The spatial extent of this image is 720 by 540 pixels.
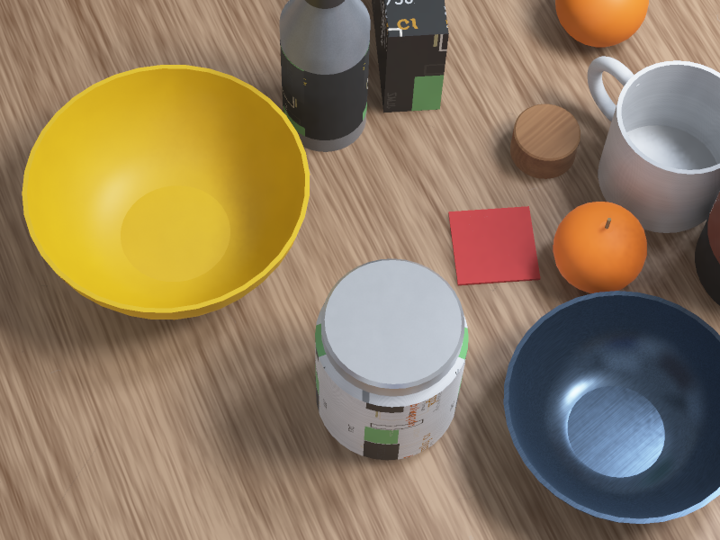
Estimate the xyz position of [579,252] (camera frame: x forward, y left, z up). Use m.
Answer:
(0.988, -0.138, 0.011)

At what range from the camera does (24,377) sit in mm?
993

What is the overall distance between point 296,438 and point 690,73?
0.350 metres

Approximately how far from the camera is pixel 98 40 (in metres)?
1.112

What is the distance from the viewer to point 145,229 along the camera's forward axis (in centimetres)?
103.9

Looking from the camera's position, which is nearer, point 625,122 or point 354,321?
point 354,321

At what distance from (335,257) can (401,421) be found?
0.537 feet

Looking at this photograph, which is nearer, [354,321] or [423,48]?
[354,321]

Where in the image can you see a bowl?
[619, 406]

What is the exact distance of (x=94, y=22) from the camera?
1.119 meters

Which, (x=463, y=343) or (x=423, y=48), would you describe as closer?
(x=463, y=343)

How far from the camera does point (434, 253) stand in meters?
1.040

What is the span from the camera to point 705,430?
968 mm

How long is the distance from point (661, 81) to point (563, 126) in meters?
0.071

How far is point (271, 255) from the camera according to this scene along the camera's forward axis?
1003mm

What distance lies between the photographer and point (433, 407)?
0.909 metres

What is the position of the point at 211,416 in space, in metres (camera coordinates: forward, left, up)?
(0.984, 0.093, -0.092)

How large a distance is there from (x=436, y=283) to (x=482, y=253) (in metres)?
0.141
